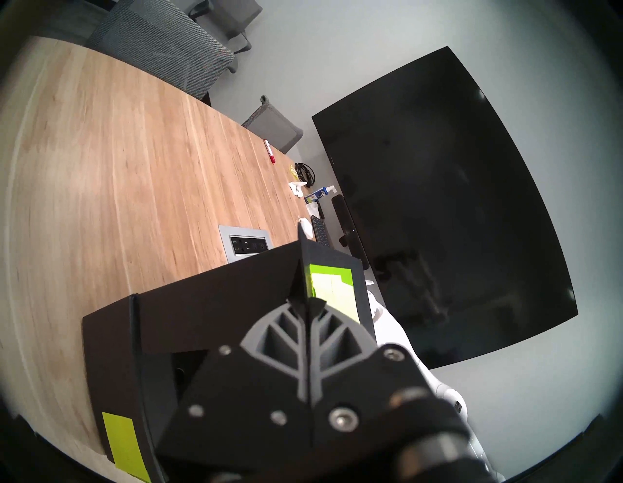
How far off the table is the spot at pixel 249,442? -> 38.7 cm.
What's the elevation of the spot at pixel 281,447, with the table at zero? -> 39.4 cm.
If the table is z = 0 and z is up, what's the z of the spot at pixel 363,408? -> 40.9 cm.
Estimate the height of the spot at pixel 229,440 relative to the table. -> 38.3 cm.
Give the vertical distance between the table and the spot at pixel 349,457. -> 40.8 cm.
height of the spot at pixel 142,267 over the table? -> 0.0 cm.
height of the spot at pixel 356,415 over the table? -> 40.8 cm.
